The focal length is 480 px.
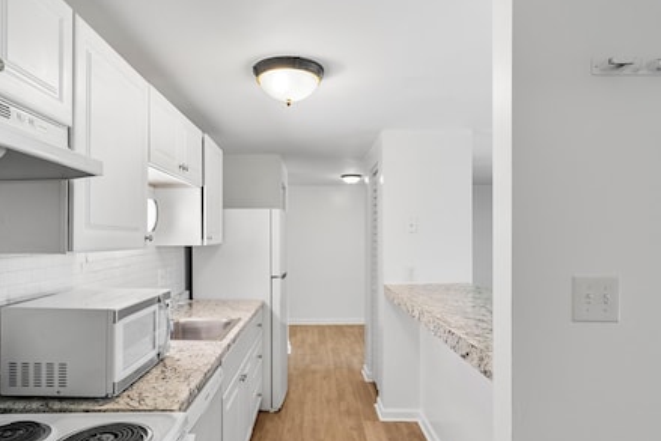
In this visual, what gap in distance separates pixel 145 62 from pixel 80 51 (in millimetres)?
708

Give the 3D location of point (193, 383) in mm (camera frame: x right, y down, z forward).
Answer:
(-490, 581, 1681)

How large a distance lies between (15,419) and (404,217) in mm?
2934

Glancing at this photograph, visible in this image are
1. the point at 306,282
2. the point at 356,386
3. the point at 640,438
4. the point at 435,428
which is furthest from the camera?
the point at 306,282

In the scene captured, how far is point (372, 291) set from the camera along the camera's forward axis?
179 inches

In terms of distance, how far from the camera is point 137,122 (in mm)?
1971

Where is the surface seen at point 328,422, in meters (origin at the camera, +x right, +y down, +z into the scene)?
(-0.02, 1.56, 3.69)

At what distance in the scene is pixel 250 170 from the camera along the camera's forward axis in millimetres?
4604

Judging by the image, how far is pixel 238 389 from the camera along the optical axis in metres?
2.68

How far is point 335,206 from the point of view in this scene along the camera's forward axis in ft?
25.2

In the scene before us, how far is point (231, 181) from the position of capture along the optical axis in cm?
462

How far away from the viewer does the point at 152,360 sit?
1839 mm

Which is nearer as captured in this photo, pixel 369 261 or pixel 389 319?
pixel 389 319

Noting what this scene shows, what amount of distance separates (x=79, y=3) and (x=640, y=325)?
2.02m

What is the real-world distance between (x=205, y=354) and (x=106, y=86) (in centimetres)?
115

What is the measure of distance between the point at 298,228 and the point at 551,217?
6.36 metres

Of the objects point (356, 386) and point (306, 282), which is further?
point (306, 282)

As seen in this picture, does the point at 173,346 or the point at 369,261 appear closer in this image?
the point at 173,346

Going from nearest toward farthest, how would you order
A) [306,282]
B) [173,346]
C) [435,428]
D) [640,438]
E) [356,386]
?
[640,438], [173,346], [435,428], [356,386], [306,282]

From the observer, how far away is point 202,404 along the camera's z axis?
1.72m

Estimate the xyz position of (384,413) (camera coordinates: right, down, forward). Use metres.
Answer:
(0.42, 1.51, 3.74)

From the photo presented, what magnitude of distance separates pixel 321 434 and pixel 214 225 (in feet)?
5.61

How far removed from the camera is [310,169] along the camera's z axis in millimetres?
5860
